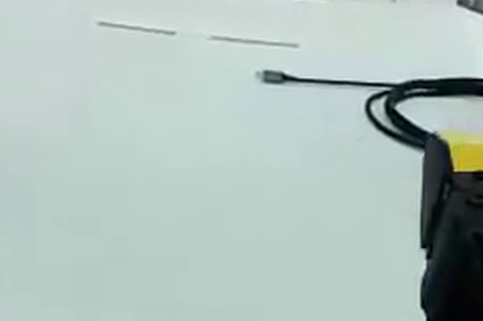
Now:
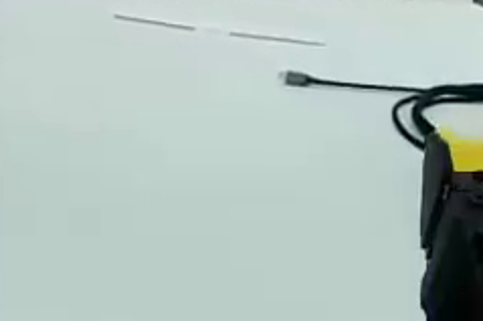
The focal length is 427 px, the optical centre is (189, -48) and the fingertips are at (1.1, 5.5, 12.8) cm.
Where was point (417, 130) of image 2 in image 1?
[392, 124]
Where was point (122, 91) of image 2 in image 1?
[107, 92]
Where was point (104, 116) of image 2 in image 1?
[89, 114]
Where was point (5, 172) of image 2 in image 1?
out of view
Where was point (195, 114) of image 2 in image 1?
[176, 111]
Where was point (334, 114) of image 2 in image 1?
[314, 112]
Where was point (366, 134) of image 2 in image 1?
[346, 131]
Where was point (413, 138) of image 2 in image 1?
[390, 132]
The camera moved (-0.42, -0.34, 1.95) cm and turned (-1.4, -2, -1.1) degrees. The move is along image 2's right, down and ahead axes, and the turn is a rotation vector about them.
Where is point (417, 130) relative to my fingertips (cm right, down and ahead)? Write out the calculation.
In image 1: (392, 124)
Lens distortion: too large to triangulate
Depth by eye ≈ 25.5 cm
Right of the camera ≈ 16.4 cm
Down from the camera ≈ 12.8 cm
From the fingertips = (right, down, depth) - fingertips = (16.4, 12.8, 25.5) - (1.1, 5.5, 12.8) = (15.3, 7.3, 12.7) cm
Between the fingers? no
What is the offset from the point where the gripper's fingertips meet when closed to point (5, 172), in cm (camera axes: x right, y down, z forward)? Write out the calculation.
In image 1: out of view, so can't triangulate
Depth by eye ≈ 18.4 cm
Right of the camera ≈ -9.5 cm
Down from the camera ≈ 11.4 cm
From the fingertips = (right, down, depth) - fingertips = (-9.5, 11.4, 18.4) - (1.1, 5.5, 12.8) = (-10.6, 5.9, 5.6) cm
Between the fingers? no
